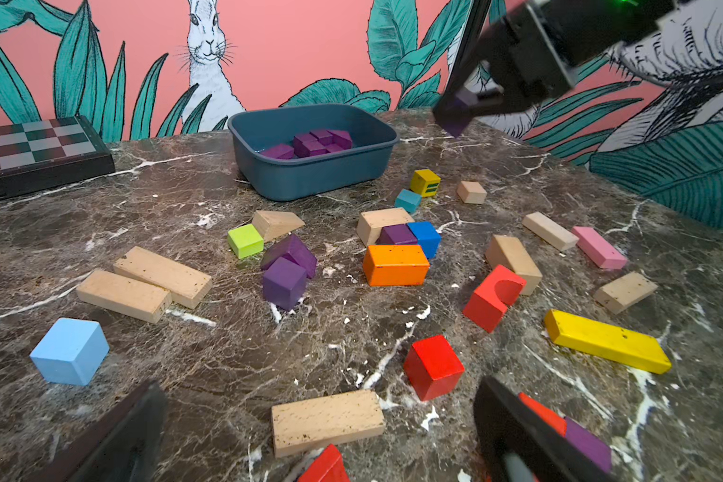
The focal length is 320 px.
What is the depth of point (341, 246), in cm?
36.8
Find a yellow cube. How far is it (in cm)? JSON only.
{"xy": [424, 184], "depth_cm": 45.9}
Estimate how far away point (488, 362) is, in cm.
27.1
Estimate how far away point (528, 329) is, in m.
0.303
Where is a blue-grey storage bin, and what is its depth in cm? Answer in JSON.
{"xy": [283, 180], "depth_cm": 40.1}
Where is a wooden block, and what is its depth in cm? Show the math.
Pixel: (333, 419)
Endpoints: (273, 432), (380, 408)
Span in pixels = √((380 - 273)² + (432 - 408)²) = 110 px
Actual span ≈ 7.3 cm
Distance = focal length × actual span / span in pixels = 320 × 7.3 / 110 = 21.2 cm
